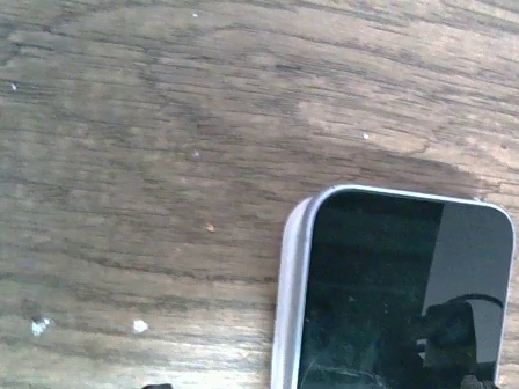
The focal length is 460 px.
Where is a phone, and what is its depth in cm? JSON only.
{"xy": [394, 287], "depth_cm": 13.6}
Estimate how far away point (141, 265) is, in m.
0.13
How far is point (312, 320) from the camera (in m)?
0.13
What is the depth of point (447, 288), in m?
0.14
